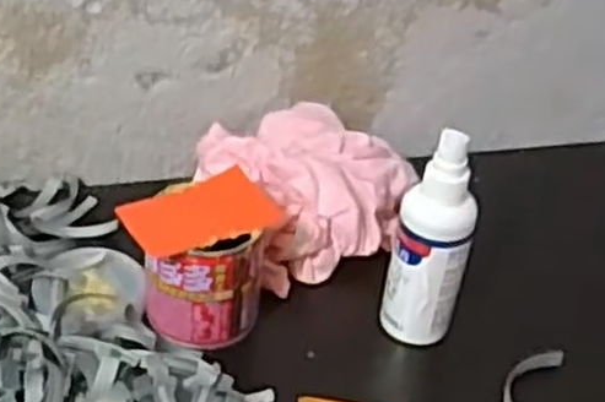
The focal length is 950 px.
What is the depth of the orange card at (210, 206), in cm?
51.8
